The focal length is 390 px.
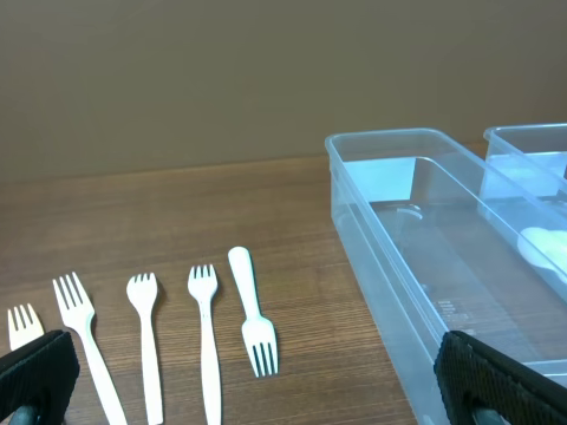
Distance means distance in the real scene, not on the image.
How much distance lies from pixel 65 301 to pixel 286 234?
23.9 centimetres

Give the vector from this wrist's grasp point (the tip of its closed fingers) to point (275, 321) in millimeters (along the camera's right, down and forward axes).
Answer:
(0, 61, 238)

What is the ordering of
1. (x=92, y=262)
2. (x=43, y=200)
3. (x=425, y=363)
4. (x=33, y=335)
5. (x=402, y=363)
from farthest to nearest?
(x=43, y=200)
(x=92, y=262)
(x=33, y=335)
(x=402, y=363)
(x=425, y=363)

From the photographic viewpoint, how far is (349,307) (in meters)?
0.346

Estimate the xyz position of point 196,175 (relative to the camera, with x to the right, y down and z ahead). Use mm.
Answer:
(-136, -58, 591)

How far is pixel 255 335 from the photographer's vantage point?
1.009 feet

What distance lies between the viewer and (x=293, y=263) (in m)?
0.400

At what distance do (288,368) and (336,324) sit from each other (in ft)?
0.198

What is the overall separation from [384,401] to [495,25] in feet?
1.838

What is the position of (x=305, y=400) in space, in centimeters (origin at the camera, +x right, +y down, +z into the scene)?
(1.5, 13.2, 26.9)

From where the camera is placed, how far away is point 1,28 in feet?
1.565

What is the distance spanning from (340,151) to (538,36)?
401 millimetres

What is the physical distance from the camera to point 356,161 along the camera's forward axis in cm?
45.0

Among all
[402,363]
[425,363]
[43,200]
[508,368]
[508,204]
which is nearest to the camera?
[508,368]

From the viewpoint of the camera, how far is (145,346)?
0.307 m

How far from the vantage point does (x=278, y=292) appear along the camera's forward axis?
36.3 cm

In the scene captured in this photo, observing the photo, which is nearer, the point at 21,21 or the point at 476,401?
the point at 476,401

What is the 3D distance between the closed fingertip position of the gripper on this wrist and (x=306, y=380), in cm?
21.0

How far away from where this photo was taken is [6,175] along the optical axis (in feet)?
1.902

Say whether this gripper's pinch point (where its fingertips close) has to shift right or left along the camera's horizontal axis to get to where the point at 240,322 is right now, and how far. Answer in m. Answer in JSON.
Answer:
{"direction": "left", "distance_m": 0.031}

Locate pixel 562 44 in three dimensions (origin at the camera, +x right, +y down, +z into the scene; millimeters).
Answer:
(423, -256, 606)

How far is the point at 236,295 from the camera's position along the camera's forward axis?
0.360 meters

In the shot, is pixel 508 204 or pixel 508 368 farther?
pixel 508 204

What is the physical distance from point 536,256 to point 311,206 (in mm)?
244

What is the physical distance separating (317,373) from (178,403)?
103 mm

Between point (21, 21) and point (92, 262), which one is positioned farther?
point (21, 21)

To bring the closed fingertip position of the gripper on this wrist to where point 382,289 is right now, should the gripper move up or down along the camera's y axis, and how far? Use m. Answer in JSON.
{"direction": "down", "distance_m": 0.025}
